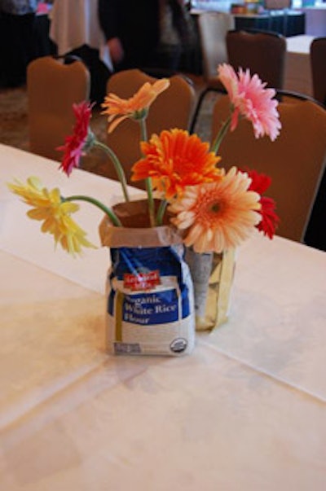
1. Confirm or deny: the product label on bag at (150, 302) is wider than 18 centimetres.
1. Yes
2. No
2.
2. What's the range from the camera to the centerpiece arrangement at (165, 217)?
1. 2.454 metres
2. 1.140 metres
2.
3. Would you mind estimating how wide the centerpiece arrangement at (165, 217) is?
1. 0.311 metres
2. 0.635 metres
1.
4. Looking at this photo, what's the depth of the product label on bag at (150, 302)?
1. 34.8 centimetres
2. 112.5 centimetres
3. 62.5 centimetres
2.
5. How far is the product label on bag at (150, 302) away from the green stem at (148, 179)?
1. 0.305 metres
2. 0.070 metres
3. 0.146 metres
3.
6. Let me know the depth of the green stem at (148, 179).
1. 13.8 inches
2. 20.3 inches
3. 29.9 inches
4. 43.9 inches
4.
